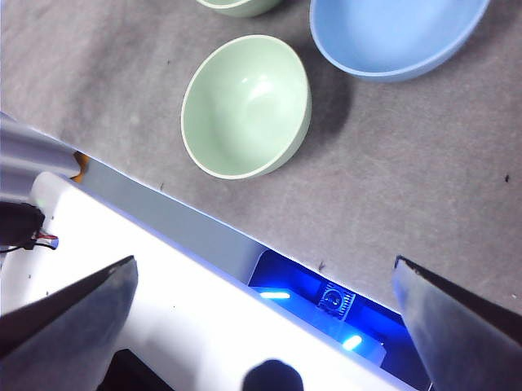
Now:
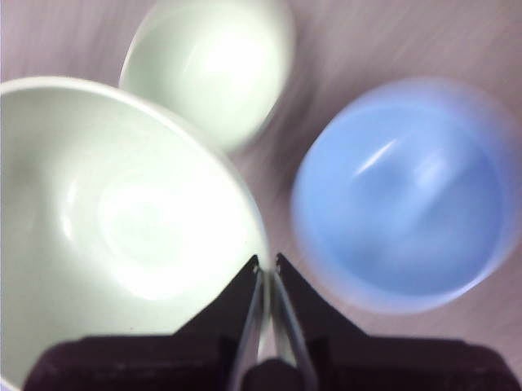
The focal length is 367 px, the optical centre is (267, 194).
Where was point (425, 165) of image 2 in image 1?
out of view
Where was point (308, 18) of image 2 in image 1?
out of view
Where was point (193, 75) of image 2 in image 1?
out of view
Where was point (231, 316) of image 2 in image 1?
on the gripper
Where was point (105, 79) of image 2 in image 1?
out of view
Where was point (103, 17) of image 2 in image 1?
out of view
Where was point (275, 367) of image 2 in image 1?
on the gripper
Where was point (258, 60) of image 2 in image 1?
out of view
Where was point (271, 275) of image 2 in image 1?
on the gripper
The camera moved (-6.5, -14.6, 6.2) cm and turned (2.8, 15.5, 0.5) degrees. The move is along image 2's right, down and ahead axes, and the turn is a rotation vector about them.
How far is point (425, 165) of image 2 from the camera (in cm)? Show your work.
In image 1: out of view, so can't triangulate
Estimated depth: about 26.8 cm
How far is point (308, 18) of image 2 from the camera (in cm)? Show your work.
In image 1: out of view, so can't triangulate
Estimated depth: about 33.4 cm
